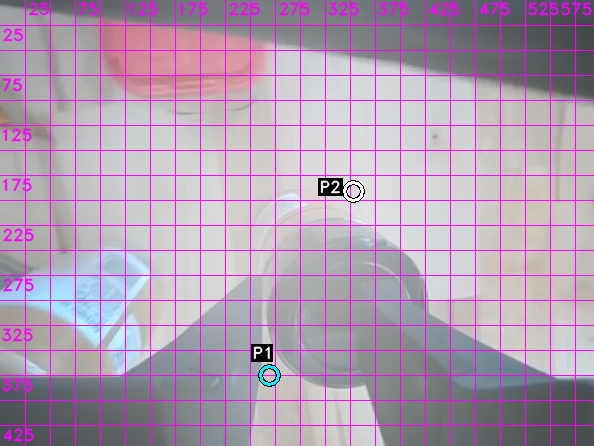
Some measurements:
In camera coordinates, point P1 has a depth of 22.2 centimeters.
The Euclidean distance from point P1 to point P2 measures 11.1 centimeters.
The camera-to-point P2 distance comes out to 20.7 centimeters.
